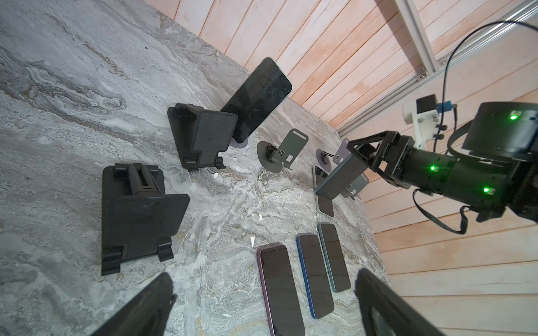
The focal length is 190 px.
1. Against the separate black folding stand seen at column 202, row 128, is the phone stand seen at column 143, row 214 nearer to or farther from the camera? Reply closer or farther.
closer
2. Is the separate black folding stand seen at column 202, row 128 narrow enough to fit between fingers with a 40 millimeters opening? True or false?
false
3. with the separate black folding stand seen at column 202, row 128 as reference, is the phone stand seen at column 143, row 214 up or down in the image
down
